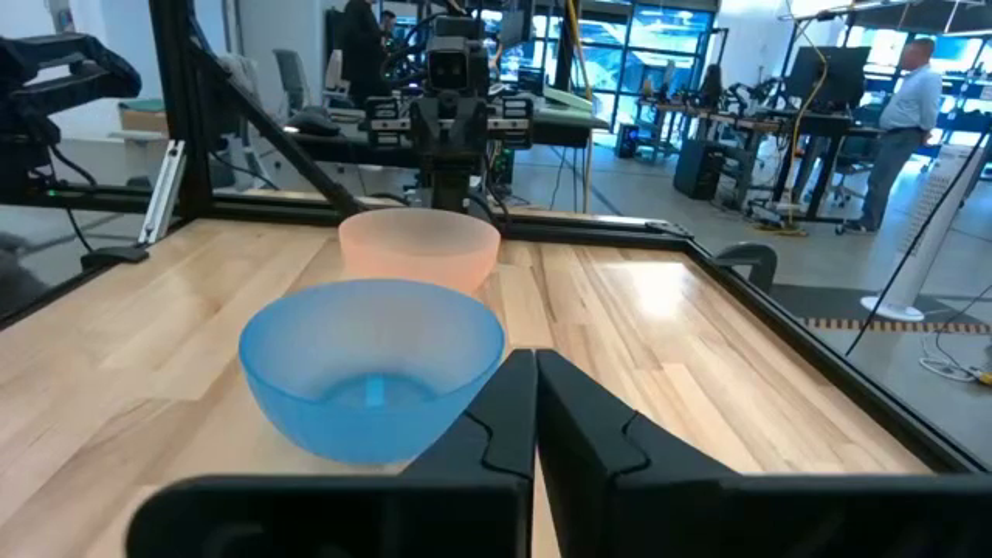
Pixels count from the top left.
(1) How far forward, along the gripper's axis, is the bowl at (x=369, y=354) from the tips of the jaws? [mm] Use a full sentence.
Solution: The approach depth from the fingertips to the bowl at (x=369, y=354) is about 243 mm.
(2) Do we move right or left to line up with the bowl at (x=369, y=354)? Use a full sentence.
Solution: To reach the bowl at (x=369, y=354), the hand has to go left.
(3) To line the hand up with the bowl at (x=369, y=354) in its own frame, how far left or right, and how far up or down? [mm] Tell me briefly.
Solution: Shift 106 mm left and 130 mm down.
